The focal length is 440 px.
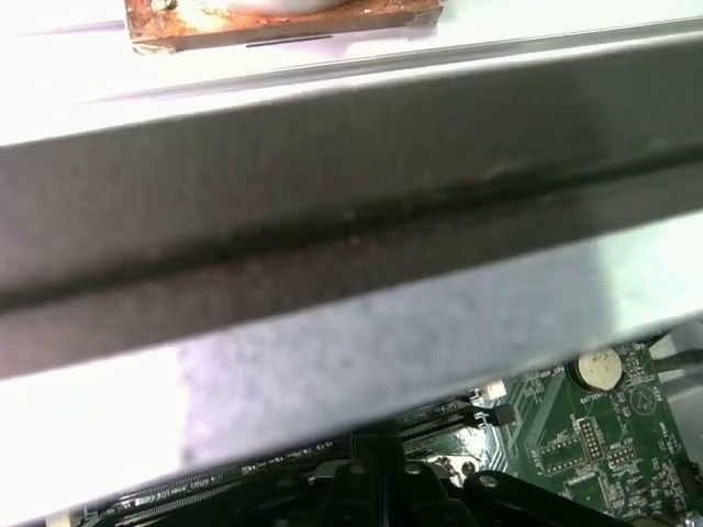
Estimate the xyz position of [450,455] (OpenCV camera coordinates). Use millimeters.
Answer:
(39, 72, 168)

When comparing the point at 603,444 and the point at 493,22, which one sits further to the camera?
the point at 493,22

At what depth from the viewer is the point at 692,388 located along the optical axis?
0.21 m

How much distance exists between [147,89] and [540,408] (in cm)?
22.4

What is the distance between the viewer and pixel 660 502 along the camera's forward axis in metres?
0.18

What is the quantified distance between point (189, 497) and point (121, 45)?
0.657 ft

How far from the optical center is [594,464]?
0.18 metres

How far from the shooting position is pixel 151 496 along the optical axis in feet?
0.49

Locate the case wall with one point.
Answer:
[353, 219]

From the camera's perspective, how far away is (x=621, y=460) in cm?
17.8

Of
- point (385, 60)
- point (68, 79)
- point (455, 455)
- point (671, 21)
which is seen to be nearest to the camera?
point (455, 455)

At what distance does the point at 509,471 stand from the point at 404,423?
4.7cm

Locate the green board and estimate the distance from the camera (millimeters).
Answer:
(593, 428), 179 millimeters

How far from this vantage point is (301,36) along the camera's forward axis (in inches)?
8.61

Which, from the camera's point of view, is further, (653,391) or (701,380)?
(701,380)

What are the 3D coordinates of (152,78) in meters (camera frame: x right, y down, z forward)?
(-0.093, -0.089, 0.203)

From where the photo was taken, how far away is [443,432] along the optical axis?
6.50 inches

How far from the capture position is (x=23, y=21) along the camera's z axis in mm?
199

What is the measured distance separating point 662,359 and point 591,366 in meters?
0.06
